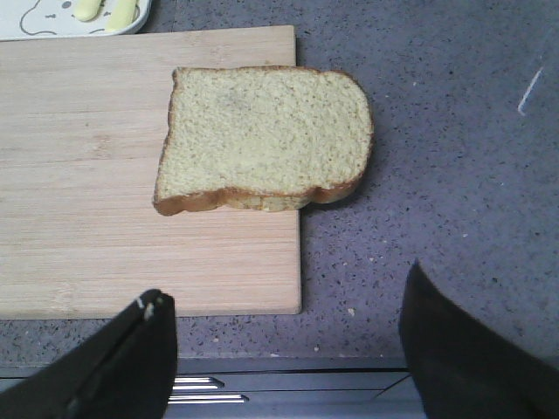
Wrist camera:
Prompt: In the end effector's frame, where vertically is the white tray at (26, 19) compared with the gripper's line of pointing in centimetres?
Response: 8.7 cm up

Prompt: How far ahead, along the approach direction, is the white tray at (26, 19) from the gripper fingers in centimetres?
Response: ~34.8 cm

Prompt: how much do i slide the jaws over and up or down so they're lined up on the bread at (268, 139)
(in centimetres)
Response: 1.0 cm left, 0.8 cm up

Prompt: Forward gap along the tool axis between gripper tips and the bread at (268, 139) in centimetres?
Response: ~18.5 cm

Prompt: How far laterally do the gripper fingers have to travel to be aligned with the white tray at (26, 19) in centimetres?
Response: 24.4 cm left

